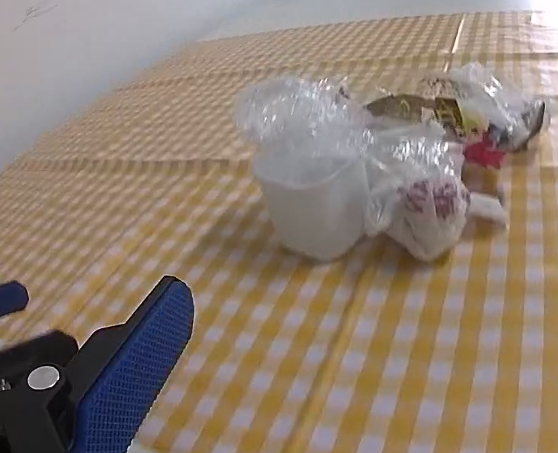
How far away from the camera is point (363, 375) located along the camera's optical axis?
8.64 inches

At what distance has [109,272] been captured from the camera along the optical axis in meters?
0.345

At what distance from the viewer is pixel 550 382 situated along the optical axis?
17.9 centimetres

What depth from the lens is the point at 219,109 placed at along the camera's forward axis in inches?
22.71

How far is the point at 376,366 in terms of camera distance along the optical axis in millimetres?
222

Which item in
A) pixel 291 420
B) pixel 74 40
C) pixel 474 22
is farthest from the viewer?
pixel 74 40

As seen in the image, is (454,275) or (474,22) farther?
(474,22)

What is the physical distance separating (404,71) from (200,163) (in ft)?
0.889

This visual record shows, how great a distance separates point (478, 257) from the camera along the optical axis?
25.8 cm

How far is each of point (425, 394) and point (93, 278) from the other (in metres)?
0.254

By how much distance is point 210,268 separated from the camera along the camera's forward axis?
0.321 metres

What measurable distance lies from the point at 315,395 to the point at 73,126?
62.8 centimetres

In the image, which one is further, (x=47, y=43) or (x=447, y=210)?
(x=47, y=43)

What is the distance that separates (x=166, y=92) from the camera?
696 millimetres

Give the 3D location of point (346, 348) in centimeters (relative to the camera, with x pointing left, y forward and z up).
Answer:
(-3.3, 23.7, -6.4)

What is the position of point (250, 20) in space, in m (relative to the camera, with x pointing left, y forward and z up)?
(0.082, 1.047, 0.485)

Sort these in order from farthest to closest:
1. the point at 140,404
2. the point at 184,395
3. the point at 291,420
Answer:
the point at 184,395 → the point at 291,420 → the point at 140,404

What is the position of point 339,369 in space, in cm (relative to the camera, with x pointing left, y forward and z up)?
(-2.7, 22.6, -7.2)

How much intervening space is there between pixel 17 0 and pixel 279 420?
30.50 inches

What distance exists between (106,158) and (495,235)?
441mm

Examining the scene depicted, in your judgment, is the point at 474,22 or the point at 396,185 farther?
the point at 474,22

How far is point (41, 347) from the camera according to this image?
16.8cm

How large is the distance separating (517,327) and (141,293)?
23.8cm
